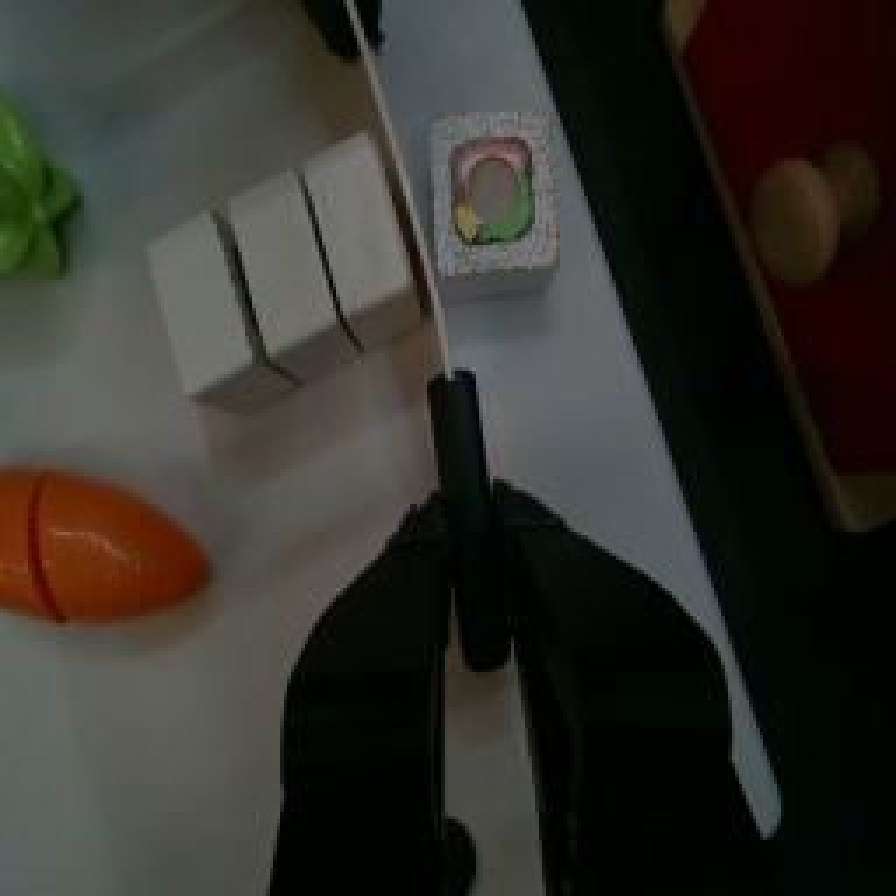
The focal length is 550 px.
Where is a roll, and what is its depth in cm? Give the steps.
Position in the image: (281, 281)
Edges: (250, 291), (323, 268)
Size in pixels = √((323 − 250)² + (291 − 268)²) = 77 px
Actual size ≈ 2.2 cm
Depth = focal length × actual size ÷ size in pixels = 550 × 2.2 ÷ 77 = 15.7 cm
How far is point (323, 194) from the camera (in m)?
0.162
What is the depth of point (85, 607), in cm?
18.0
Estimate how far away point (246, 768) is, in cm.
20.3
